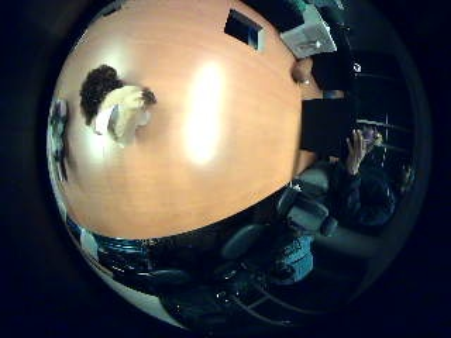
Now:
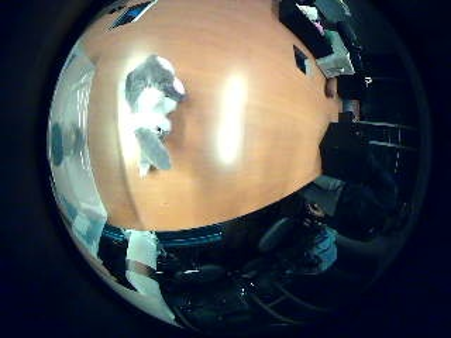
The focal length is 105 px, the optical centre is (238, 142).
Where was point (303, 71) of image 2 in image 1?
[245, 41]
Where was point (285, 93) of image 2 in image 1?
[181, 71]
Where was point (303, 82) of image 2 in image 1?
[240, 54]
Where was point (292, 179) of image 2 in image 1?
[214, 205]
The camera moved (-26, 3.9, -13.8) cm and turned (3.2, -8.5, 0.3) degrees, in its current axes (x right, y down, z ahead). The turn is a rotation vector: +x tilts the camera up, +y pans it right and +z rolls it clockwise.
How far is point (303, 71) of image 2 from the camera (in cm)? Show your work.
In image 1: (245, 41)
Lens distortion: too large to triangulate
Depth by eye ≈ 39.5 cm
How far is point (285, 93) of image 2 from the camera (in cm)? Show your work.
In image 1: (181, 71)
Lens distortion: too large to triangulate
Depth by eye ≈ 33.8 cm
